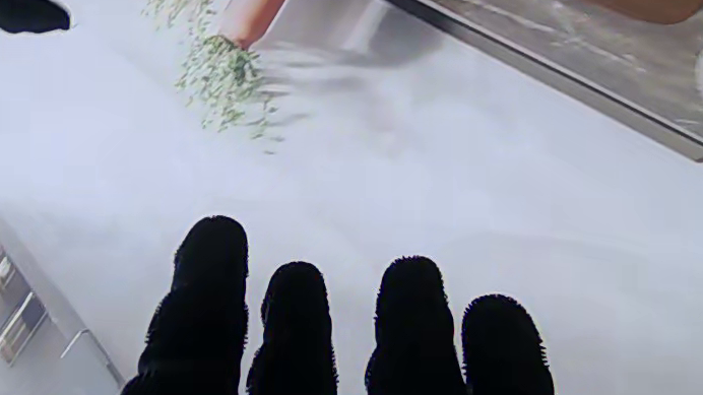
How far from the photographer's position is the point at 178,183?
75.1 cm

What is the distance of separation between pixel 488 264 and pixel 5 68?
2.794 ft

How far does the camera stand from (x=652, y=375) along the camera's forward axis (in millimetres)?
542

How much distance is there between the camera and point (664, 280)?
55.4cm

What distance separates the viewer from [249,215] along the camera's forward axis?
2.335 feet

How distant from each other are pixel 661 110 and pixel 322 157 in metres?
0.352

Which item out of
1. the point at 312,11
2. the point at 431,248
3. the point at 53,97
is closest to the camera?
the point at 431,248

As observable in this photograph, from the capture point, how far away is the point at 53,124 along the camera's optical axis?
2.729 feet

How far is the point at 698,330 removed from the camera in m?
0.538

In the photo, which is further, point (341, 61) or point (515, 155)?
point (341, 61)

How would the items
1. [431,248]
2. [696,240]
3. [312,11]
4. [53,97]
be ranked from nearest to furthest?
[696,240]
[431,248]
[312,11]
[53,97]

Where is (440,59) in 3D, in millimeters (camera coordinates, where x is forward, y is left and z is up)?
(652, -98, 158)

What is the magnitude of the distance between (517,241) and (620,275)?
0.306 ft

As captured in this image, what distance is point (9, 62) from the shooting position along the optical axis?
0.888 metres

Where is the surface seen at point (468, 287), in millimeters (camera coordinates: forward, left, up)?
(609, -119, -94)

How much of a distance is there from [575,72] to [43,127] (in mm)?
765

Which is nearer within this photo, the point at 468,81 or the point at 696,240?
the point at 696,240

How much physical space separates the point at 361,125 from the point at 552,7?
30.0 cm

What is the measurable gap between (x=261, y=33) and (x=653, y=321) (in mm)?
545

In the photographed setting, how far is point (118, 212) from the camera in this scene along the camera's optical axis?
2.517 feet

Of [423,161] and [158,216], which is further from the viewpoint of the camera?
[158,216]

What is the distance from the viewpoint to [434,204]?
0.637 meters

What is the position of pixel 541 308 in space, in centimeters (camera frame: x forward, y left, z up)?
(58.2, -18.2, -10.8)
